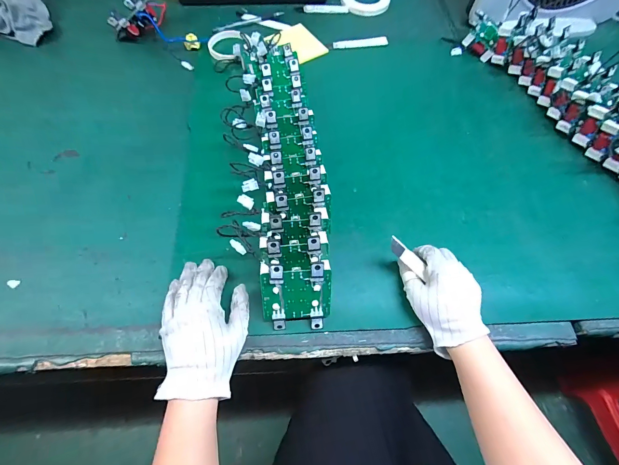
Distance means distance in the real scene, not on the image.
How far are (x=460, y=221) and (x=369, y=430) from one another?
0.348 meters

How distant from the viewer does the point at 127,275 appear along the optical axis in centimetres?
43.5

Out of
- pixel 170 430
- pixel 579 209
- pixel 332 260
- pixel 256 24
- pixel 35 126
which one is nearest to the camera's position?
pixel 170 430

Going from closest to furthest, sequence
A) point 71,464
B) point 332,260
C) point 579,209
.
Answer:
point 332,260 → point 579,209 → point 71,464

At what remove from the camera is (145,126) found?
56.0 centimetres

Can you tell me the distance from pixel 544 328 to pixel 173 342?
18.86 inches

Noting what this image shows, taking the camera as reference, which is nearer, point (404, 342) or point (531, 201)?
point (404, 342)

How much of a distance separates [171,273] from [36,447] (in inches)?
38.68

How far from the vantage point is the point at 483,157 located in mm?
550

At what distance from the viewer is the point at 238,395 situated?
1.002 meters

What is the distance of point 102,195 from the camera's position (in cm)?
49.2

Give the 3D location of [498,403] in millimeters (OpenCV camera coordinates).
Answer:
(206, 186, 341)

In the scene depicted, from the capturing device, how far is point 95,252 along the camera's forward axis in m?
0.448

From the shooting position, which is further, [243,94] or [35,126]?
[35,126]

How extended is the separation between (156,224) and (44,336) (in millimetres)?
193

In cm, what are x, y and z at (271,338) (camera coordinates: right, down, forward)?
(-4.9, 13.6, 39.9)

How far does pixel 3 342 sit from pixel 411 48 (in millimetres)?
876

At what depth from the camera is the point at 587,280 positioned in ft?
1.514

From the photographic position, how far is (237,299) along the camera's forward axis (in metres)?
0.397

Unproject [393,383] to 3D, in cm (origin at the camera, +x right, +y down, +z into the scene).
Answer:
(14.0, 25.1, 52.0)

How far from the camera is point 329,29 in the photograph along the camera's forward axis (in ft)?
2.327

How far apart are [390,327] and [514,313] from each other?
17.7 centimetres

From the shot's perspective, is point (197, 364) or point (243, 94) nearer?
point (197, 364)
